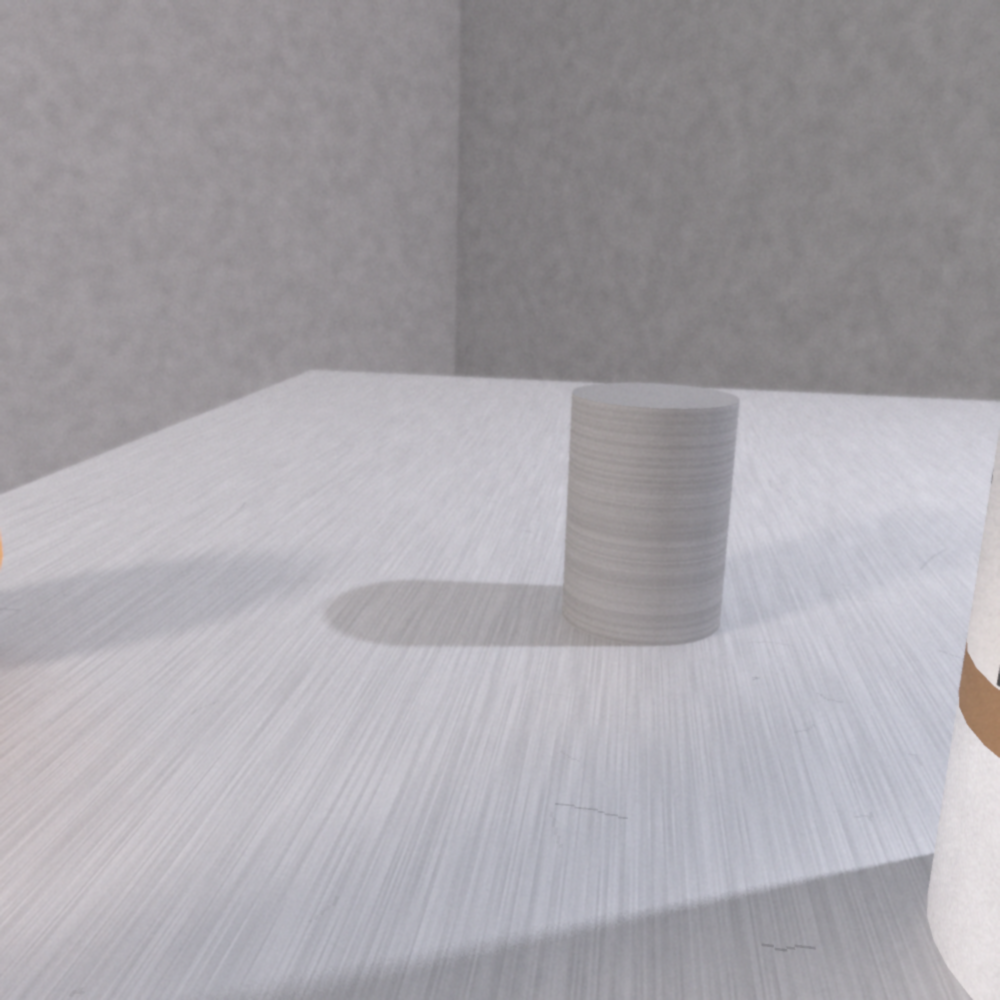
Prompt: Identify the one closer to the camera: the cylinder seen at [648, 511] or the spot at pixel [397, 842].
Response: The spot at pixel [397, 842]

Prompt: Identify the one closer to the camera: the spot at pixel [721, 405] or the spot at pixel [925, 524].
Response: The spot at pixel [721, 405]

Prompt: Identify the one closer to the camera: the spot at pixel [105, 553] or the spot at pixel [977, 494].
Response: The spot at pixel [105, 553]

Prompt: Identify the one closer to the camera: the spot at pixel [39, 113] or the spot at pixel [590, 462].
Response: The spot at pixel [590, 462]

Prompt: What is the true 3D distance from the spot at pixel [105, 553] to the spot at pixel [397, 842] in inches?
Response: 8.2 inches

